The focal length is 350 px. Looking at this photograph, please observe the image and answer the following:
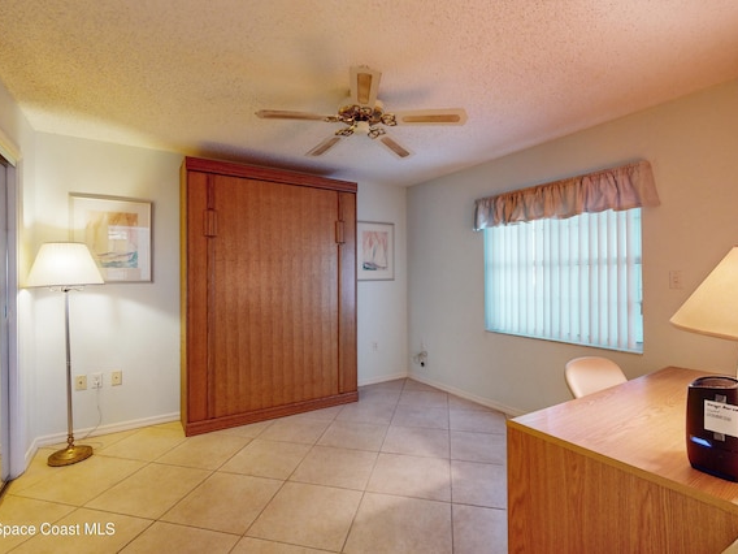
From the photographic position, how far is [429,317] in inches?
164

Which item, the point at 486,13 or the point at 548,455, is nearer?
the point at 548,455

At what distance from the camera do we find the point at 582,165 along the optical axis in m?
2.74

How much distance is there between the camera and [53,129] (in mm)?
2566

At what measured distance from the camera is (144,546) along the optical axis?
5.33ft

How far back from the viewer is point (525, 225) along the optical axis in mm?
3191

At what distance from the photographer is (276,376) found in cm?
317

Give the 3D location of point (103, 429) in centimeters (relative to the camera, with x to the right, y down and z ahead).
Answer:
(-219, 126, 278)

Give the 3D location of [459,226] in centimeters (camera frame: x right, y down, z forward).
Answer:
(96, -54, 376)

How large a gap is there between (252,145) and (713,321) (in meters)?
3.04

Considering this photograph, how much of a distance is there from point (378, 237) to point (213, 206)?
1.98 metres

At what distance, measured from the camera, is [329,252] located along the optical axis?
11.4ft

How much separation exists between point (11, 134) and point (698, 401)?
3540 millimetres

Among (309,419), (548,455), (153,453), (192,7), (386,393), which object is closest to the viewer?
(548,455)

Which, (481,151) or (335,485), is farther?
(481,151)

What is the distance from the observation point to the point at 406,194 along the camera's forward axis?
4.48 m

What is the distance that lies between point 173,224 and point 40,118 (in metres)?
1.10

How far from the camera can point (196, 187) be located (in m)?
2.82

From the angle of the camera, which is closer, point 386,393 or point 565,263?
point 565,263

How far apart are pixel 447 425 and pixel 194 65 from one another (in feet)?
10.3

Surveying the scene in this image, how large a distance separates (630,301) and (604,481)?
73.2 inches

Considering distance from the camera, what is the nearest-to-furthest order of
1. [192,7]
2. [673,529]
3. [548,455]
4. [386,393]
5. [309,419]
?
1. [673,529]
2. [548,455]
3. [192,7]
4. [309,419]
5. [386,393]

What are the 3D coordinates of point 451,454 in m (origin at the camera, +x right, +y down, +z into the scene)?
(0.59, 1.28, 2.52)
